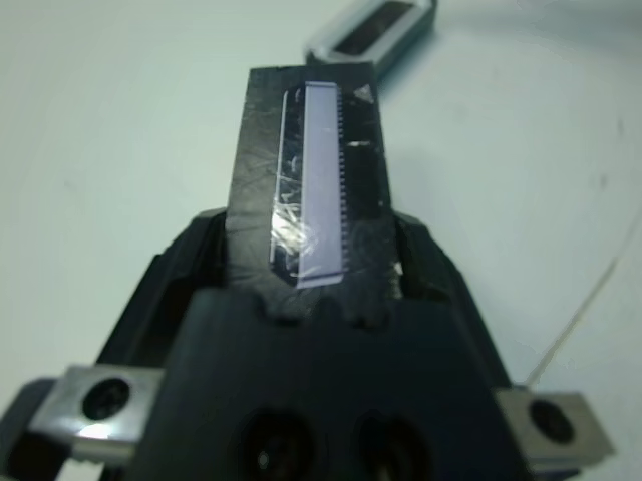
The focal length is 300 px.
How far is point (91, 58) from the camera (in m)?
0.270
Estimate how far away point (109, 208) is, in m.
0.178
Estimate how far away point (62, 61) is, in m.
0.273
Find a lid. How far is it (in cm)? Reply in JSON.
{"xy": [310, 190], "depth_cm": 9.7}
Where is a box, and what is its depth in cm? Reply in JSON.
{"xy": [376, 25], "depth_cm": 20.5}
